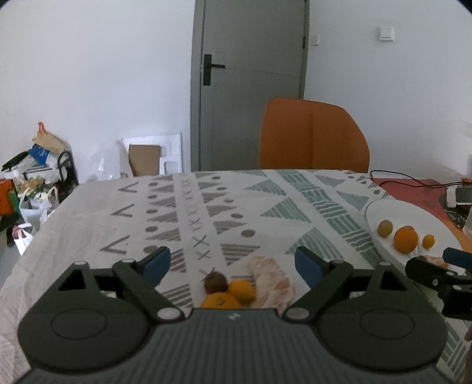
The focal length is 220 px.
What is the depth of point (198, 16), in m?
1.135
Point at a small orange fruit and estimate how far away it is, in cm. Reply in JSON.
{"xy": [405, 239], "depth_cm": 24.6}
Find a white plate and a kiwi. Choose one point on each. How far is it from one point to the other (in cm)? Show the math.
White plate: pixel (400, 212), depth: about 31.5 cm
Kiwi: pixel (215, 281), depth: about 20.4 cm
Offset across the image: about 32.7 cm
Depth offset = 31.5 - 20.4 = 11.1 cm
Straight-line distance = sqrt(offset across the image^2 + depth offset^2) = sqrt(32.7^2 + 11.1^2) = 34.5 cm
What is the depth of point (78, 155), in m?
1.419
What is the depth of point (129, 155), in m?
1.488
